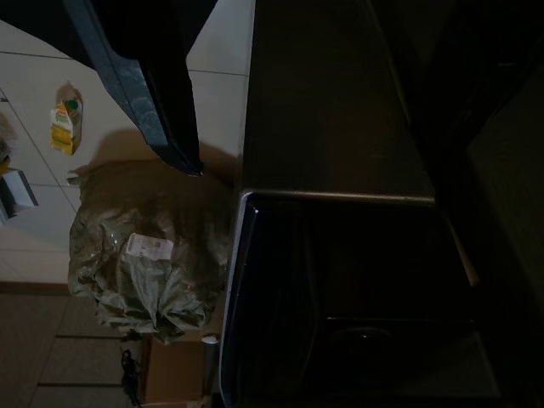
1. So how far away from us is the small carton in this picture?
The distance from the camera to the small carton comes out to 96.5 centimeters.
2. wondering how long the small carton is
Tip to tip, the small carton measures about 20.9 centimeters.
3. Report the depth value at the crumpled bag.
In camera coordinates, the crumpled bag has a depth of 95.1 centimeters.
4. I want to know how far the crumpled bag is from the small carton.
From the crumpled bag to the small carton it is 43.7 centimeters.
